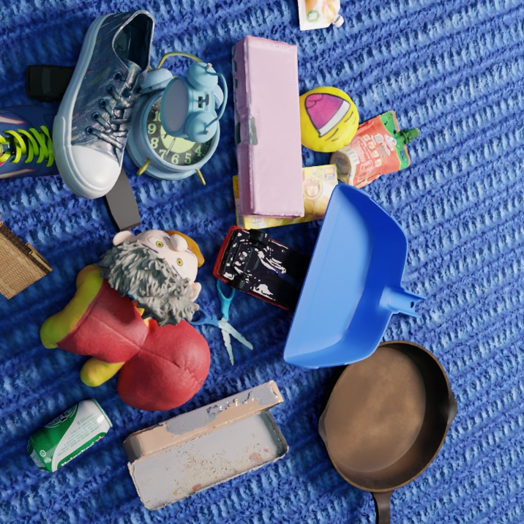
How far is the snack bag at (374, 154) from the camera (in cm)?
96.3
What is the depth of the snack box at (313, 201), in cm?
92.2
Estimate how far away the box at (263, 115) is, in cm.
88.1
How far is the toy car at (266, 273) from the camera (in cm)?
90.7
